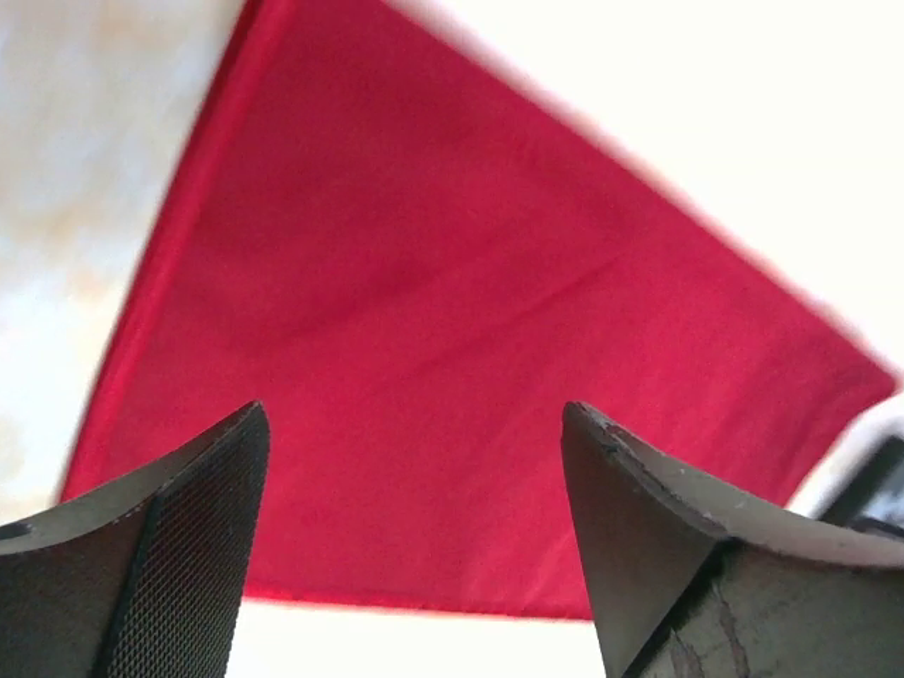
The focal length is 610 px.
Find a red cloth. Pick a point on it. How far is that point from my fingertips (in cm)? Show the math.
Where the fingertips would meet: pixel (415, 418), depth ≈ 14.9 cm
Red cloth: pixel (424, 276), depth ≈ 23.2 cm
Forward = object depth - fingertip depth = 23.2 - 14.9 = 8.3 cm
Right of the fingertips ≈ 0.3 cm
Down from the fingertips ≈ -4.3 cm
Straight-line distance = sqrt(forward^2 + right^2 + down^2) = sqrt(8.3^2 + 0.3^2 + (-4.3)^2) = 9.4 cm
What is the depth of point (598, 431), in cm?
12.2
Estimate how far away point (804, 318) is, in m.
0.359
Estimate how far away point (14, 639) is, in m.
0.057
